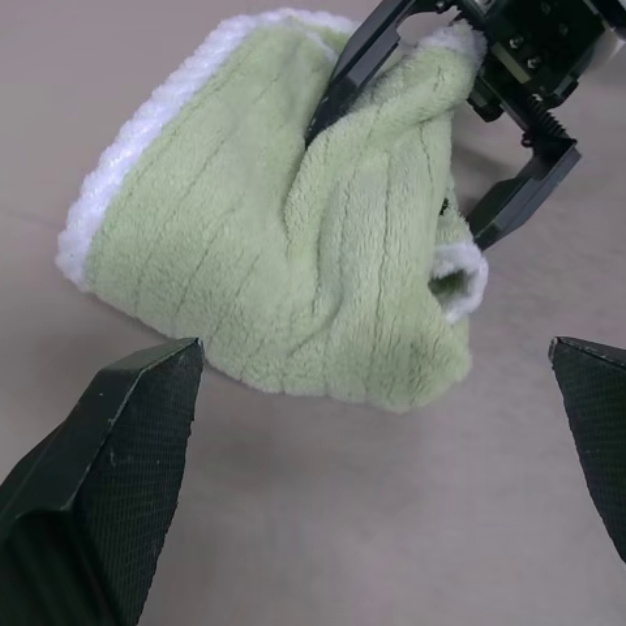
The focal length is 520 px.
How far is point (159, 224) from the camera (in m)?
0.139
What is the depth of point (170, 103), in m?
0.156
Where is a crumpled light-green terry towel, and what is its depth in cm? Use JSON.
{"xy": [301, 248], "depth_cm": 15.0}
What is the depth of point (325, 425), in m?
0.143
